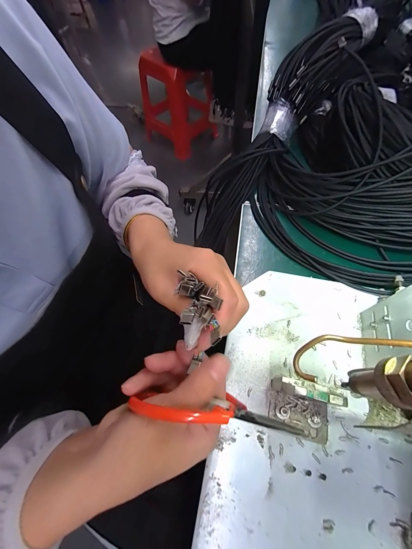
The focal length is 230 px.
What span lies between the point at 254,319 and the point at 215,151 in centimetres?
153.3

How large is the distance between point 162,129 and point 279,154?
146.5 centimetres

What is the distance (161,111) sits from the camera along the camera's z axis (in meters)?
1.431

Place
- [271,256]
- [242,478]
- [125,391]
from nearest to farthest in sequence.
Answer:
[125,391] → [242,478] → [271,256]

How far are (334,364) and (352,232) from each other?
0.533 ft

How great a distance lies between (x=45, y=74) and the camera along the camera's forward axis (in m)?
0.160

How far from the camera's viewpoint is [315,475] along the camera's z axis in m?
0.188

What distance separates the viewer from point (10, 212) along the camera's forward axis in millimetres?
174

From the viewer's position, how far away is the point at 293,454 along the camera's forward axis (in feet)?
0.636

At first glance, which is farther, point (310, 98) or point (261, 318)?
point (310, 98)

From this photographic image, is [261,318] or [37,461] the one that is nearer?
[37,461]

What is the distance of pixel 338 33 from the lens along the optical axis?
12.39 inches

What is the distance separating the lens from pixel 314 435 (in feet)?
0.650

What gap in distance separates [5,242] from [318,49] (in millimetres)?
449

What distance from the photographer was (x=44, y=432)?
0.190 m

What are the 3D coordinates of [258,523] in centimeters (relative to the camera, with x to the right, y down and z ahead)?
(4.0, 18.6, 17.7)

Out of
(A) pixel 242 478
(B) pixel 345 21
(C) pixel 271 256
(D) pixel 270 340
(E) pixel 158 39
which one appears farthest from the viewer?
(E) pixel 158 39

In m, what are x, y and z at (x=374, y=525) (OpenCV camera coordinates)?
(0.126, 0.187, 0.174)

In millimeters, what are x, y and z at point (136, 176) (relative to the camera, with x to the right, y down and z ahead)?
(-82, -118, 276)

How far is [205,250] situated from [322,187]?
0.201 m

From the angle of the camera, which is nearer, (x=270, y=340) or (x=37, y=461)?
(x=37, y=461)

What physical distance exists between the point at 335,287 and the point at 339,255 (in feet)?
0.162

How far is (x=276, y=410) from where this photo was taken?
0.205 metres
